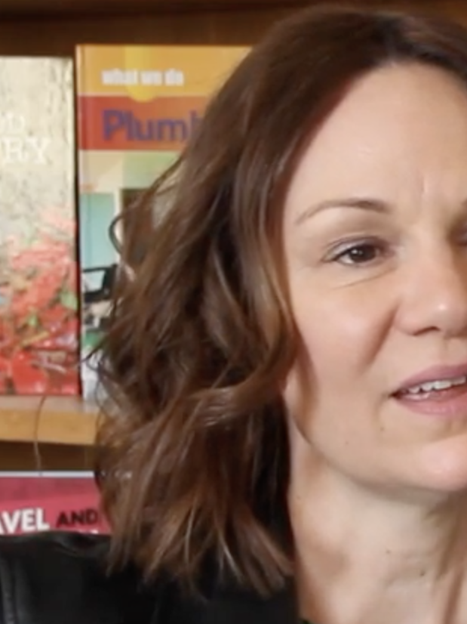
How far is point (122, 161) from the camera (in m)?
1.598
